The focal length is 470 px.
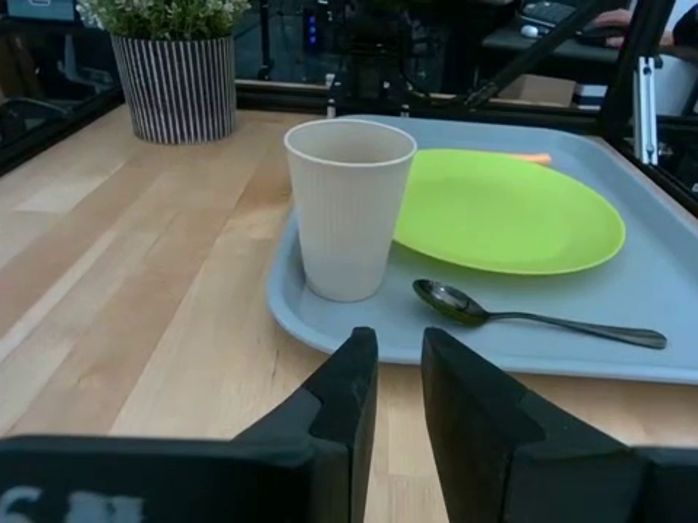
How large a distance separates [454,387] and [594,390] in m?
0.239

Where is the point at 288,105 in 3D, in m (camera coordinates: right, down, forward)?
(-0.091, -0.236, 0.715)

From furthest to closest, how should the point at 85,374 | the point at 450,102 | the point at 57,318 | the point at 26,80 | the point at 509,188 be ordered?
the point at 26,80, the point at 450,102, the point at 509,188, the point at 57,318, the point at 85,374

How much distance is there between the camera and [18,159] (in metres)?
0.501

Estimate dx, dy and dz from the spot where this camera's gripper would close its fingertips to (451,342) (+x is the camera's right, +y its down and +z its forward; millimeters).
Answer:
(10, -4, -13)

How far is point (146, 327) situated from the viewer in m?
0.297

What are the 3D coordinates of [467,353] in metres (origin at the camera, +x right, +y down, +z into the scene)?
(0.023, 0.018, 0.089)

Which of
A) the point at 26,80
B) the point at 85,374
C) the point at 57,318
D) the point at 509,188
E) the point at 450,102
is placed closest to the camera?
the point at 85,374

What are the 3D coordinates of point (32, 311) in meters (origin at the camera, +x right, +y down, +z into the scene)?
(-0.204, 0.032, 0.302)

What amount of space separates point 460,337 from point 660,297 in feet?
0.582

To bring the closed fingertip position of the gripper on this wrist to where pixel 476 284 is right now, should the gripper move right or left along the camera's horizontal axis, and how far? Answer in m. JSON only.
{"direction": "right", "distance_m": 0.085}

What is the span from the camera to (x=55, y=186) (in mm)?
459

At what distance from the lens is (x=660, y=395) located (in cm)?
27.3

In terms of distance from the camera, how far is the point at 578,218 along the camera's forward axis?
1.437ft

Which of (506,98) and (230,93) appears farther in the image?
(506,98)

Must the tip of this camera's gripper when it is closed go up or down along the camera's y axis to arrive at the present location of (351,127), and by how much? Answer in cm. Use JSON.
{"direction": "up", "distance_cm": 11.2}

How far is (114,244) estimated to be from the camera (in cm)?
37.6

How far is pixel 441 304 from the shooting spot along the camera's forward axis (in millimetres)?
309

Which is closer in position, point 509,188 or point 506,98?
point 509,188

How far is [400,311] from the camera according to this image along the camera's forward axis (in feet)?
1.057

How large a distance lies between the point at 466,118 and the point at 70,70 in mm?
2327

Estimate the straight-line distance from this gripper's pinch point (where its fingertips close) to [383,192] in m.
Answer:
0.176

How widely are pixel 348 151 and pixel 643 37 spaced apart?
0.555 m

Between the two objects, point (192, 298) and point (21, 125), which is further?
point (21, 125)

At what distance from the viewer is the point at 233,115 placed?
61.3 centimetres

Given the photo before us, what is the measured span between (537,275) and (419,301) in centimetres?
10.6

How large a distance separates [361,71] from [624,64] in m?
0.373
